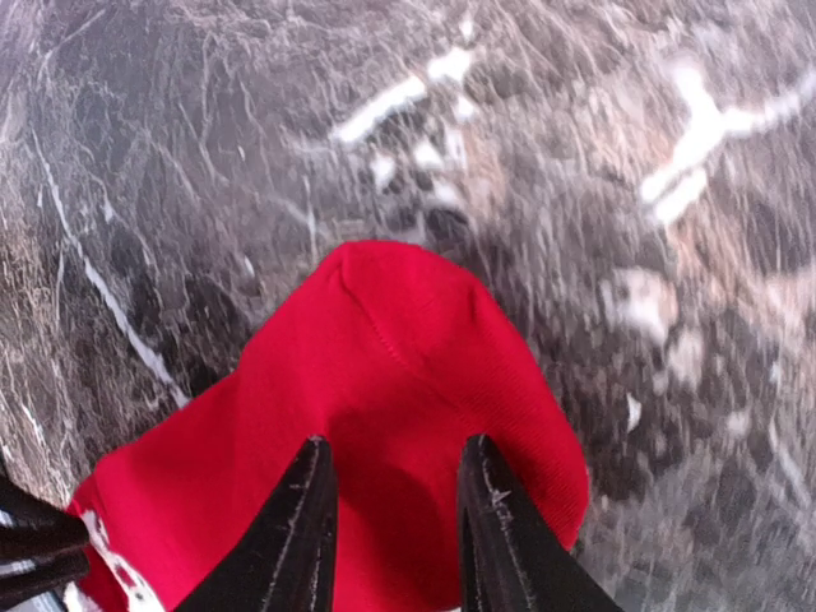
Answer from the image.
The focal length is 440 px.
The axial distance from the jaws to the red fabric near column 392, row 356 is 0.02 metres.
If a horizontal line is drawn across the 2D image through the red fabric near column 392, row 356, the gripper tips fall below it.
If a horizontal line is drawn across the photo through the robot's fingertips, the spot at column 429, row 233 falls above it.
